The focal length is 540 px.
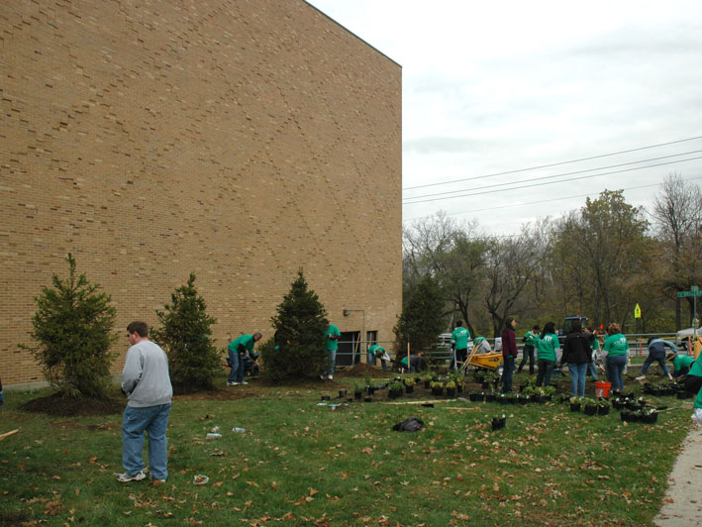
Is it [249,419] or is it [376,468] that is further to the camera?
[249,419]

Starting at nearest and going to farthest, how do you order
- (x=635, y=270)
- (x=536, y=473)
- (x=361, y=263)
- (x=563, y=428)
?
(x=536, y=473) → (x=563, y=428) → (x=361, y=263) → (x=635, y=270)

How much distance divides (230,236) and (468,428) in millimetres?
12605

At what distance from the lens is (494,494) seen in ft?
20.1

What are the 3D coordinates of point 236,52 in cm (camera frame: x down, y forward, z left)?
(-783, 1998, 425)

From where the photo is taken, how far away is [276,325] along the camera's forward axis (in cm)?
1607

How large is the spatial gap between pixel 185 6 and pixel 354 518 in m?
18.0

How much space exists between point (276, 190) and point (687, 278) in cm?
2927

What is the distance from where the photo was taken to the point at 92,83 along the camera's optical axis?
15.4 metres

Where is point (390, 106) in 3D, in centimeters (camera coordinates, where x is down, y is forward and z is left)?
(-833, 2857, -210)

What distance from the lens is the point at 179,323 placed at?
13607 millimetres

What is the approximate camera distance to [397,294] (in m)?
28.9

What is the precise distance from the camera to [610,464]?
23.6ft

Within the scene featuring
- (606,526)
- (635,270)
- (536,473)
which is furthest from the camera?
(635,270)

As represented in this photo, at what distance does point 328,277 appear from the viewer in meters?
23.9

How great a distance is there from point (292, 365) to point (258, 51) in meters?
12.6

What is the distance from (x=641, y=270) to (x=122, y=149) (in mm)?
34907

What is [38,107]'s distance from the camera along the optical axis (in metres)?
14.1

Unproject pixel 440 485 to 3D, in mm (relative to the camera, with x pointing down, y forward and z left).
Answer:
(2671, 6462, -1071)

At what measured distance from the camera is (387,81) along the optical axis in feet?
93.6

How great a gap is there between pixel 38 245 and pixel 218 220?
20.1 feet

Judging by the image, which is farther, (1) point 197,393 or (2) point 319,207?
(2) point 319,207

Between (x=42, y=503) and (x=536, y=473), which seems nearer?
(x=42, y=503)
